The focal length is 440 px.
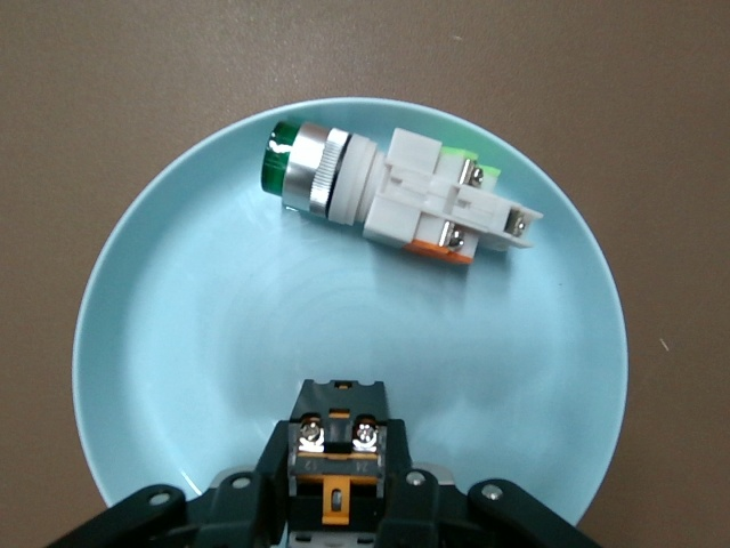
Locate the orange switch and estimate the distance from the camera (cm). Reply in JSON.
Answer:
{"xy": [338, 440], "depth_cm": 12.8}

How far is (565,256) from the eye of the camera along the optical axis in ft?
0.51

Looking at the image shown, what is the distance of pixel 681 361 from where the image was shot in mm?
170

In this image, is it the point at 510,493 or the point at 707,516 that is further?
the point at 707,516

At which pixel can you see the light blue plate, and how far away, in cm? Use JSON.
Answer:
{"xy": [205, 331], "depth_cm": 16.0}

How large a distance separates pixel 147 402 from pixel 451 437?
113 millimetres

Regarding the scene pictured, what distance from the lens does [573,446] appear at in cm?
16.2

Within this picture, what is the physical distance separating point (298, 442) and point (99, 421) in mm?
74

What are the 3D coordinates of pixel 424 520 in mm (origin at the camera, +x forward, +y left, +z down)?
(94, -12, 51)

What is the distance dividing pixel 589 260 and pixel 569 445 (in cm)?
6.9

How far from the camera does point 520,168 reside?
5.72 inches

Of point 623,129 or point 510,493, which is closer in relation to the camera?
point 510,493

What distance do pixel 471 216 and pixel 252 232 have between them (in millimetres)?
78

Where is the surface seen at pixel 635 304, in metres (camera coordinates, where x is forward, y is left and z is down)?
(0.168, -0.102, 0.010)

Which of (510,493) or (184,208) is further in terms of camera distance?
(184,208)

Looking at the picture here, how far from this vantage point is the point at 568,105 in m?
0.16

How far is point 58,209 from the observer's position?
15.7 cm

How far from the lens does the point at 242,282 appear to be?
0.524 ft

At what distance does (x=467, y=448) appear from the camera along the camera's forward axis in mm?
166
